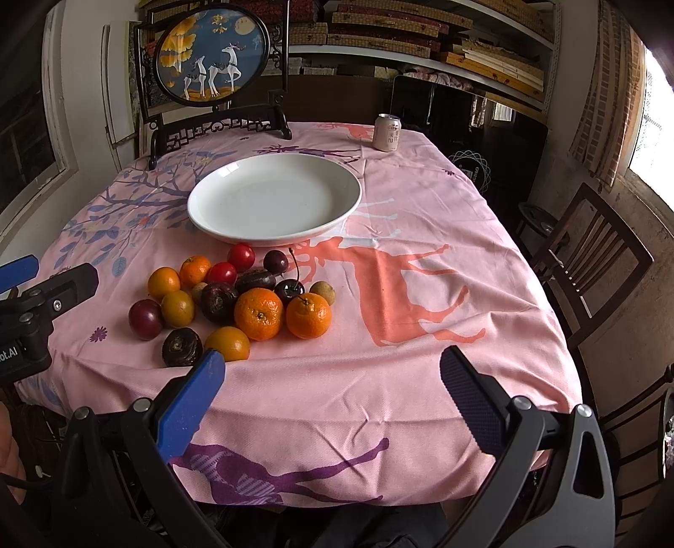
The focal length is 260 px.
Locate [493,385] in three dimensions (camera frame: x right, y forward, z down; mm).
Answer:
(55, 71, 38)

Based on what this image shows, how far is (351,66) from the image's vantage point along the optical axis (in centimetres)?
107.5

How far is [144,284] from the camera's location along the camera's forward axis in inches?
9.98

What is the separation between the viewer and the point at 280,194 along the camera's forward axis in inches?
15.16

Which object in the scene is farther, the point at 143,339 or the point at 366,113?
the point at 366,113

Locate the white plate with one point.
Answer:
(274, 236)

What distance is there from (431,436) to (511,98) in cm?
171.2

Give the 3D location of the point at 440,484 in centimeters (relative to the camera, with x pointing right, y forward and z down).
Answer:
(8.2, 13.7, 16.0)

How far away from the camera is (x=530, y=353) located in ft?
0.698

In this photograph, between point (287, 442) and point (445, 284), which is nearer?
point (287, 442)

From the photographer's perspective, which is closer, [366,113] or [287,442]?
[287,442]

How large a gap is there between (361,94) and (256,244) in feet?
3.873

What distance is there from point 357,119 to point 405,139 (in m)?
0.617

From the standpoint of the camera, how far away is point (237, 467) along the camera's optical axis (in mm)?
139

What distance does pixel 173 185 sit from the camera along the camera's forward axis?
1.398 feet

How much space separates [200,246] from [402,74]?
4.645ft

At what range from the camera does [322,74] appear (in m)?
1.007

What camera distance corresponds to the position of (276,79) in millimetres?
1038
